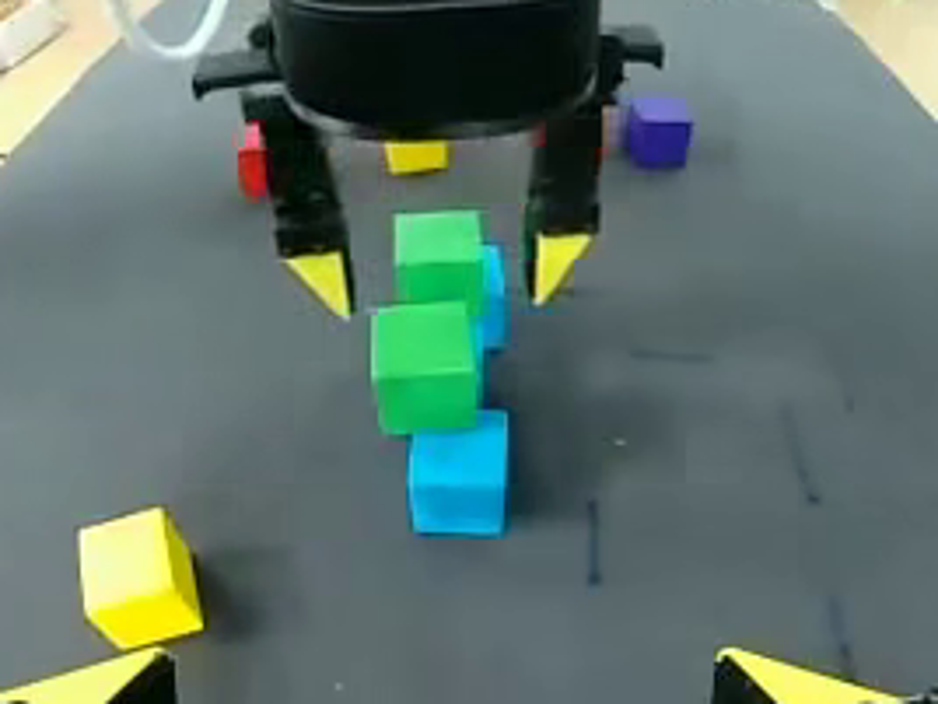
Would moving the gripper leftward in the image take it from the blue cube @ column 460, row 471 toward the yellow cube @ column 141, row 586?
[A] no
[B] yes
B
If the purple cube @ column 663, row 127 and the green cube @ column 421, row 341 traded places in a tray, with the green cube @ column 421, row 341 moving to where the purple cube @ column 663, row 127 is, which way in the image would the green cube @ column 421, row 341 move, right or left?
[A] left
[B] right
B
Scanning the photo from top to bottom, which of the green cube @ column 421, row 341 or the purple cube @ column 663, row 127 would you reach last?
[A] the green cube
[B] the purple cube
A
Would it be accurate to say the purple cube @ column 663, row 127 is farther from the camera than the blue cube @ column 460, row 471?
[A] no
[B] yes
B
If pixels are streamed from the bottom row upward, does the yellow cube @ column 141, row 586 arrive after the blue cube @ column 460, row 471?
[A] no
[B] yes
A
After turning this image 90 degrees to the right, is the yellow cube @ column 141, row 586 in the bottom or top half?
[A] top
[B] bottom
A
